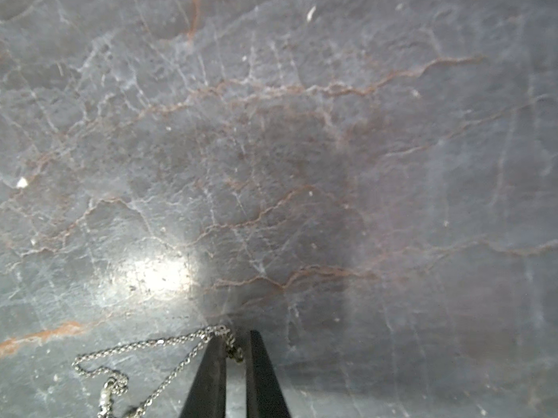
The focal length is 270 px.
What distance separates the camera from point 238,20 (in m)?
0.08

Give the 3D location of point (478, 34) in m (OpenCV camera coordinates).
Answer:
(0.052, -0.044, 0.081)

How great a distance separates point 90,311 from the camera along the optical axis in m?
0.09

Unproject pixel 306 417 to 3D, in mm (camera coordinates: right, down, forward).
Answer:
(9, 75, 107)

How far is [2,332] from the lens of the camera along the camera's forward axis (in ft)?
0.31

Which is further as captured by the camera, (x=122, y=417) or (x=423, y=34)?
(x=122, y=417)

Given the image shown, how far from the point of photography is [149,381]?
0.10 meters

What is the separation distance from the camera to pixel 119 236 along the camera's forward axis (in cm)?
8.8

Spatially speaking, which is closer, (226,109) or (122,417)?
(226,109)

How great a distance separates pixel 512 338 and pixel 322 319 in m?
0.06

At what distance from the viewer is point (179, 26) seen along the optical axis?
0.245 feet

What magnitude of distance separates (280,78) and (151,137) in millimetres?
44

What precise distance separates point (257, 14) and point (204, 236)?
65 mm

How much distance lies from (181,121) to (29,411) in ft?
0.45

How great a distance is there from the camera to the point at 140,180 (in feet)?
0.28

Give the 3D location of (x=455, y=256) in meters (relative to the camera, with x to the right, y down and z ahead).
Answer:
(0.054, 0.014, 0.095)

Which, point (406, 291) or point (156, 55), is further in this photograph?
point (406, 291)

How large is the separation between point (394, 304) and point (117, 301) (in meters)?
0.10

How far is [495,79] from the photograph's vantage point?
3.30 inches

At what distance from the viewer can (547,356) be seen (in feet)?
0.34

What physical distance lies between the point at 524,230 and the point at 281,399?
8.6cm
